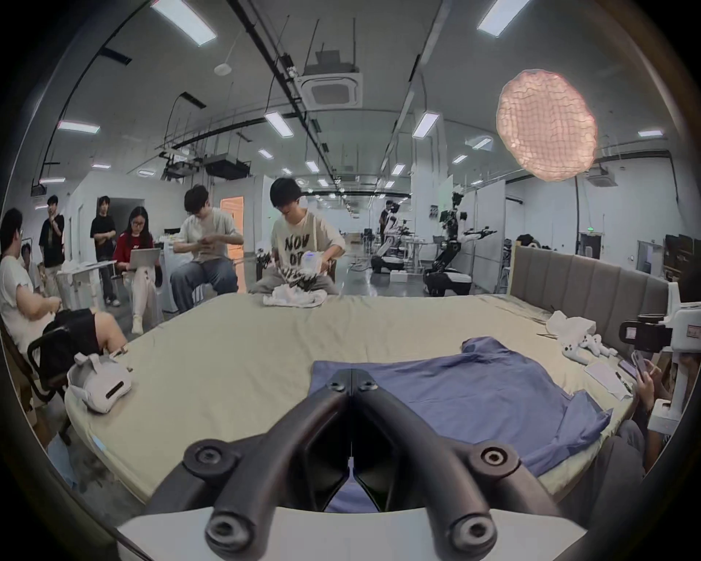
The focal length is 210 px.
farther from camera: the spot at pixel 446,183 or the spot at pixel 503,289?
spot at pixel 446,183
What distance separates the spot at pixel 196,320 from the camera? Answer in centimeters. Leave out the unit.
76
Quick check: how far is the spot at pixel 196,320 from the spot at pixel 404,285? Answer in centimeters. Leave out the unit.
311
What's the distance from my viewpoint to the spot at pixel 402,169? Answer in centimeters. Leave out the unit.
663
